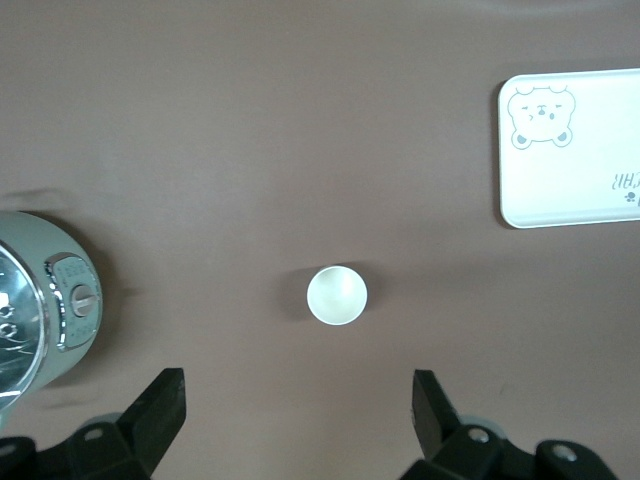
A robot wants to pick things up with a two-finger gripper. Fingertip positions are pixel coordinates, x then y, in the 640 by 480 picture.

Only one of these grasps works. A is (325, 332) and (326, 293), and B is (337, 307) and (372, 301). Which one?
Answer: A

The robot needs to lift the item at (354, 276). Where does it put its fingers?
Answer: [[309, 311], [369, 290]]

